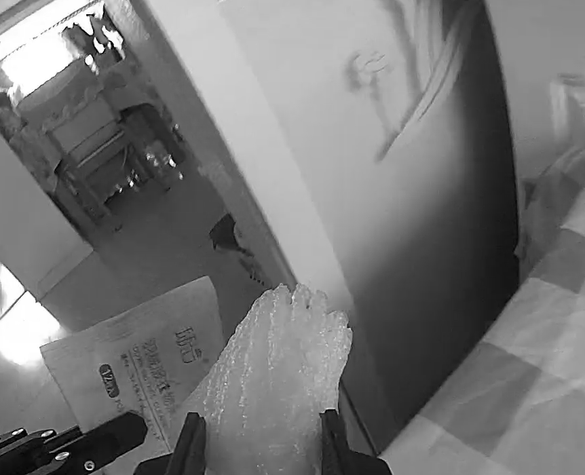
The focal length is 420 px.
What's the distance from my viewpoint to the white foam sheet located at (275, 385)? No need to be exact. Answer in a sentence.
It's 13cm away.
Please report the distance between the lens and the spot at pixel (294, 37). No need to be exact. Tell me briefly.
35cm from the camera.
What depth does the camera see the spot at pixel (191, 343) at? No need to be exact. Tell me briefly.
Around 20cm.
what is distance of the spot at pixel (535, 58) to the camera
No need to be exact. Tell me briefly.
Somewhere near 36cm.
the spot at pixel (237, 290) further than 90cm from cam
yes
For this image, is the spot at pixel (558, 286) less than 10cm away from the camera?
no
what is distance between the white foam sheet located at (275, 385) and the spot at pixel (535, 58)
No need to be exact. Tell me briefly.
About 43cm apart.
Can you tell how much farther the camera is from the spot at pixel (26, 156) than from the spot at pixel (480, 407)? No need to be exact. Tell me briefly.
Just about 168cm.
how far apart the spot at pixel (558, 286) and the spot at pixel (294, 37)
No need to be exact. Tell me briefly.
29cm
